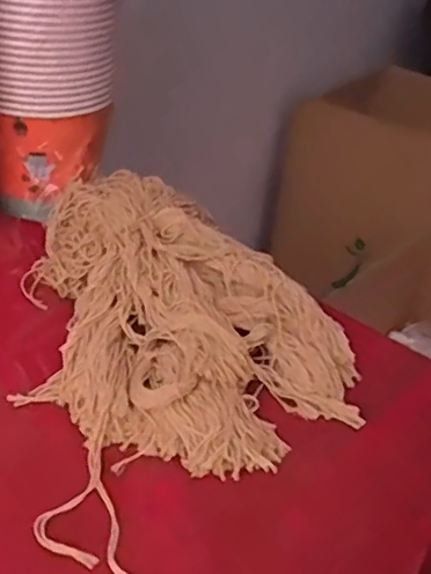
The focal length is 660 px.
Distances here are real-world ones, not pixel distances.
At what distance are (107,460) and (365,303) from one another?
4.908ft

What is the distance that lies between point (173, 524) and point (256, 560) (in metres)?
0.059

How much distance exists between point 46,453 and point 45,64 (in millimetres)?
378

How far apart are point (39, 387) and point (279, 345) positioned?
0.206m

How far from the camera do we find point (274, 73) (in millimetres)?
1576

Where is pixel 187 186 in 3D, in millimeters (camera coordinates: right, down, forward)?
(-85, -298, 1970)

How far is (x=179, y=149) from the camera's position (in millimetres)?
1901

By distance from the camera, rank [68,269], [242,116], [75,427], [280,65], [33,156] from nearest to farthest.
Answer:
1. [75,427]
2. [68,269]
3. [33,156]
4. [280,65]
5. [242,116]

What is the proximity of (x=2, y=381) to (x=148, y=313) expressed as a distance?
0.133 metres

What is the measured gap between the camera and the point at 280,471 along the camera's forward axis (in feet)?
1.623

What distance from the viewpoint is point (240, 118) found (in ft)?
5.679

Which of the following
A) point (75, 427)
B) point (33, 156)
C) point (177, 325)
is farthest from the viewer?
point (33, 156)

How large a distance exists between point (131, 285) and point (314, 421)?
191 millimetres

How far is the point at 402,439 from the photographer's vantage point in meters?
0.563

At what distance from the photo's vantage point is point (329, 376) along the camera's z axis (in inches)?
22.59

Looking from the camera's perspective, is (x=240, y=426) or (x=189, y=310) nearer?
(x=240, y=426)

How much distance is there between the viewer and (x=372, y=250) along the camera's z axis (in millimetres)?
1743

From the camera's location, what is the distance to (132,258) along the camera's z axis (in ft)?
1.914

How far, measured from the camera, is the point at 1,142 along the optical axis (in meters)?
0.697

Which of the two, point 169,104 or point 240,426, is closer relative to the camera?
point 240,426

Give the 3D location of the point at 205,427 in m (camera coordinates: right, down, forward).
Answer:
(-0.007, 0.106, 0.499)

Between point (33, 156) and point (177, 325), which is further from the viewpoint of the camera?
point (33, 156)

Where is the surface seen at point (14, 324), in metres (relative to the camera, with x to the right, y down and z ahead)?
(-0.184, 0.034, 0.600)
